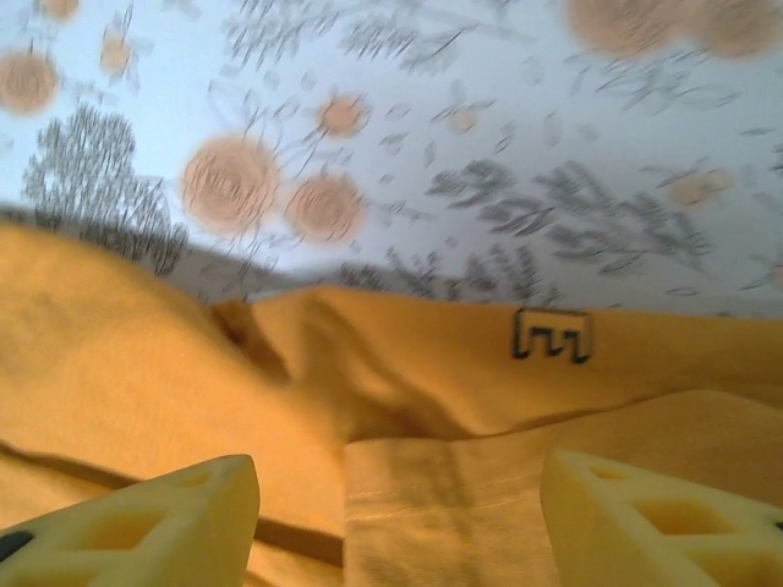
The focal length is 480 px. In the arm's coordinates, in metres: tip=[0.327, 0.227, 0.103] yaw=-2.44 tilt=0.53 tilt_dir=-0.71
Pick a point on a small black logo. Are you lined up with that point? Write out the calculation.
Small black logo: pixel (553, 335)
Spot straight below the gripper: (418, 415)
Gap right in the image: about 0.046 m
Gap up in the image: about 0.025 m
Image right, in the arm's axes = (cos(yaw), sin(yaw)) = (cos(-2.44), sin(-2.44)) = (-0.764, -0.645)
Image up, in the arm's axes = (-sin(yaw), cos(yaw)) = (0.645, -0.764)
Move = gap right * image right + gap up * image up = 0.046 * (-0.764, -0.645) + 0.025 * (0.645, -0.764) = (-0.019, -0.049) m
Target = tip + move = (0.327, 0.227) + (-0.019, -0.049) = (0.308, 0.178) m
Length of the move = sqrt((-0.019)^2 + (-0.049)^2) = 0.053 m
Lined up (within 0.02 m)? 0.053 >= 0.02, so no
